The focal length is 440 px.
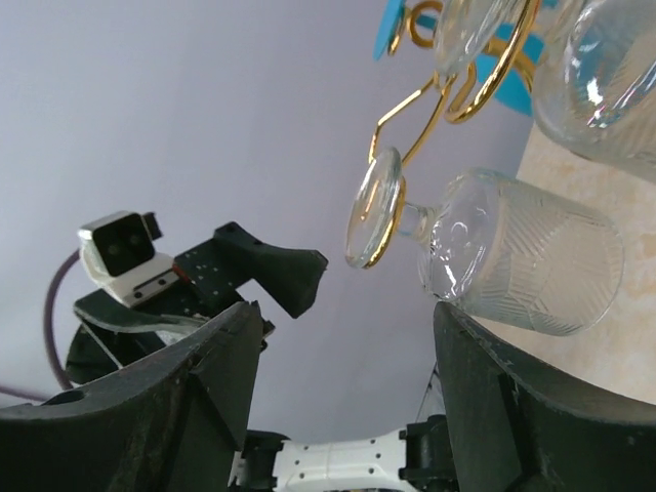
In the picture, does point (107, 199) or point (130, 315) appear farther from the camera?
point (107, 199)

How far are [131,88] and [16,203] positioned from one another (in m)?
0.260

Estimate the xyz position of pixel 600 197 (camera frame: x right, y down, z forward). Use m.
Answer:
(0.343, -0.061, 0.535)

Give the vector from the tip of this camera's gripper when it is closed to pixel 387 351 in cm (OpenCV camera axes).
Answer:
(11.0, 17.9, 69.2)

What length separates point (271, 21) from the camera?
724 millimetres

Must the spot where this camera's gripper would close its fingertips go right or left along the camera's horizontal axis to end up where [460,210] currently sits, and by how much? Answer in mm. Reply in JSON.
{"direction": "right", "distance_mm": 53}

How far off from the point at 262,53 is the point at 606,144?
2.273 ft

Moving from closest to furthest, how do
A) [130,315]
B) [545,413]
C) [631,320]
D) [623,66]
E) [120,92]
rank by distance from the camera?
1. [545,413]
2. [623,66]
3. [130,315]
4. [631,320]
5. [120,92]

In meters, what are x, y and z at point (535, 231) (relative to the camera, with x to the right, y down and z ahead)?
(0.088, -0.006, 0.182)

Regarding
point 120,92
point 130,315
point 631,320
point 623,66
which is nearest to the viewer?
point 623,66

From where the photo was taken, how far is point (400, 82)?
76.0 cm

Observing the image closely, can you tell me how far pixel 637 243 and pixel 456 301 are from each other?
38.7cm

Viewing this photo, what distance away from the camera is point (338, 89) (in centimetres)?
75.3

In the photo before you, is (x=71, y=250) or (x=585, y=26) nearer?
(x=585, y=26)

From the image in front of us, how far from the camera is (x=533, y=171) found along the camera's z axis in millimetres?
700

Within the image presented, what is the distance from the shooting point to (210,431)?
98 millimetres

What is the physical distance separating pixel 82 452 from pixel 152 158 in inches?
29.71

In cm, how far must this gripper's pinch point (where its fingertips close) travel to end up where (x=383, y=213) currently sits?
5.5

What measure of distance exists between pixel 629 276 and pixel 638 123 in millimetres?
423

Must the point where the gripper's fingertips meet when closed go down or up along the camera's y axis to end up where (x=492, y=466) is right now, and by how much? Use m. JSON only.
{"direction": "down", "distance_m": 0.022}

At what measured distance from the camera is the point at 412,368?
2.798 ft

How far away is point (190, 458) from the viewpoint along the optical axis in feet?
0.284

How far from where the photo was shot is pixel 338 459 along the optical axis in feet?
1.834

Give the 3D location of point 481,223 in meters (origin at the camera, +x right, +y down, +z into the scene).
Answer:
(0.064, -0.009, 0.182)

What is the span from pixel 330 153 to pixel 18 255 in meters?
0.539

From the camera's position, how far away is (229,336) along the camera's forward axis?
11.2cm

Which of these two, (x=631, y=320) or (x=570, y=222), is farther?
(x=631, y=320)
